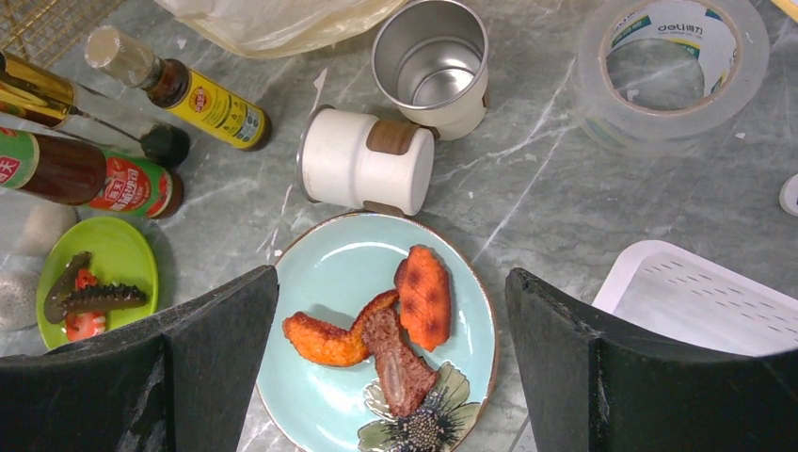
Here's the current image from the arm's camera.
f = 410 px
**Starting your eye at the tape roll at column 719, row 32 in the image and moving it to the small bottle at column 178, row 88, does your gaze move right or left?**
left

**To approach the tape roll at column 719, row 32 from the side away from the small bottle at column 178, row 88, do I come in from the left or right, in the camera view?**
right

